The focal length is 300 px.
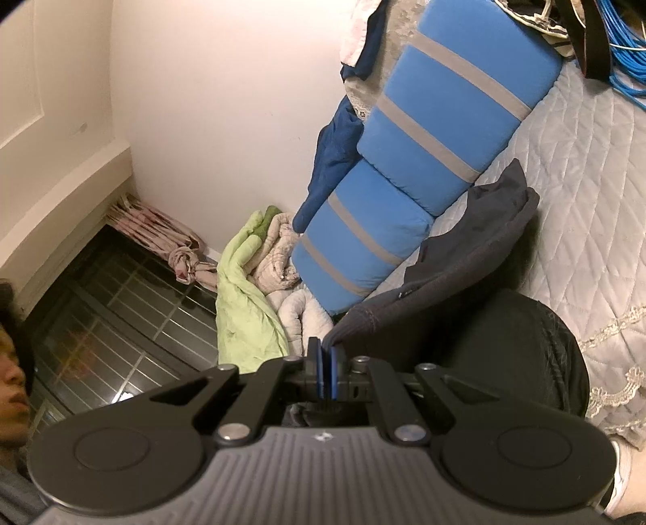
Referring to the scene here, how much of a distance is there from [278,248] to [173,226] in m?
1.083

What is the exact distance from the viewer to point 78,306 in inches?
68.17

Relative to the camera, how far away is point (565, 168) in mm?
323

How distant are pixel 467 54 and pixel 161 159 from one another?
1.720m

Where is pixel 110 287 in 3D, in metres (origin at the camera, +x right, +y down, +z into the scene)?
(-1.624, 0.102, 1.913)

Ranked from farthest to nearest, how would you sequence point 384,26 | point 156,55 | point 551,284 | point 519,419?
point 156,55, point 384,26, point 551,284, point 519,419

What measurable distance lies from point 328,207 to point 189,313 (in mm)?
1598

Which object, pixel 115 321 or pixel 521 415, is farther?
pixel 115 321

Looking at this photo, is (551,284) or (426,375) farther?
(551,284)

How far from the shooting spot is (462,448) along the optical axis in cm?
4.7

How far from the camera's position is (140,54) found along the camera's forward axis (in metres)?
1.041

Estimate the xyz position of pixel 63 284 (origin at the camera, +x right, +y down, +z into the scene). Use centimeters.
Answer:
(-200.0, 8.1, 170.3)

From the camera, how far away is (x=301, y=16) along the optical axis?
0.773 m

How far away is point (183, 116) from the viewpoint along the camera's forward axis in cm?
128.6

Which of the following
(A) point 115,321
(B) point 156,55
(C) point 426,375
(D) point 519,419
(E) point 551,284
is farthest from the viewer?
(A) point 115,321

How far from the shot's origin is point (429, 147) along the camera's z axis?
25.74 inches

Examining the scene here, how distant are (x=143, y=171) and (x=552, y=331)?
219.4 cm

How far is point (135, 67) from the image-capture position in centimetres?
111.0

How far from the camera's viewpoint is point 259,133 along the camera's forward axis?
4.071 feet

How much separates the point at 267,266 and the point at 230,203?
602mm

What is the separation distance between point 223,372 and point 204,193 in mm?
1776

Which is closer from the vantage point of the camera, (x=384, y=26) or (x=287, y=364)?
(x=287, y=364)

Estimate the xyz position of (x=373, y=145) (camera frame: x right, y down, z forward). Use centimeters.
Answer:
(14.4, -35.1, 76.5)
